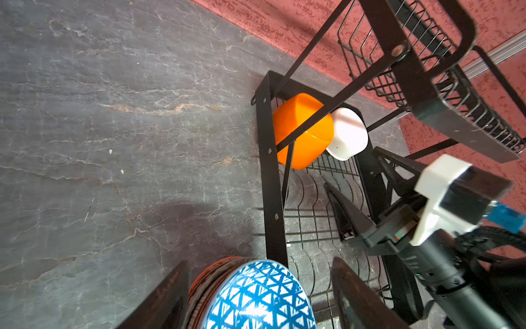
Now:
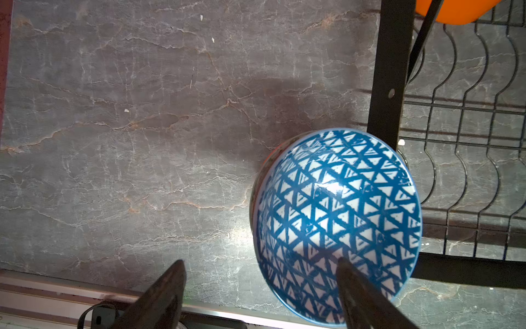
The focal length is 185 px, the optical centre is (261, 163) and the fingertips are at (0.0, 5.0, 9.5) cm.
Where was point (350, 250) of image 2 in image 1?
out of view
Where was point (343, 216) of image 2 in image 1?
out of view
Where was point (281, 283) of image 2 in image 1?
out of view
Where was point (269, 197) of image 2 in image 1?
out of view
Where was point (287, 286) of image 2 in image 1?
out of view
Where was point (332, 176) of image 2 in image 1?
[249, 297]
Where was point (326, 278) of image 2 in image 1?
out of view
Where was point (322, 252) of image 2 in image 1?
out of view
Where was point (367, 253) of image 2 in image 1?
out of view
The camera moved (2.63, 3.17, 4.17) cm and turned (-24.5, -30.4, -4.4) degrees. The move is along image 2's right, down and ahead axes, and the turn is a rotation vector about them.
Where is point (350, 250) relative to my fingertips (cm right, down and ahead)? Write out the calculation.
Same point in image 1: out of view, so can't triangulate
Depth by eye ≈ 15.1 cm
Right of the camera ≈ 7.3 cm
Down from the camera ≈ 6.6 cm
From the fingertips = (right, down, depth) − fingertips = (7.3, 6.6, 15.1) − (0.0, 5.0, 9.5) = (7.3, 1.6, 5.6) cm
Between the fingers? no
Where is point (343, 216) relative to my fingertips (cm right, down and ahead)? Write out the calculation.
Same point in image 1: out of view, so can't triangulate
Depth by eye ≈ 15.7 cm
Right of the camera ≈ 7.0 cm
Down from the camera ≈ 4.2 cm
From the fingertips = (right, down, depth) − fingertips = (7.0, 4.2, 15.7) − (0.0, 5.0, 9.5) = (7.0, -0.8, 6.2) cm
Between the fingers? no
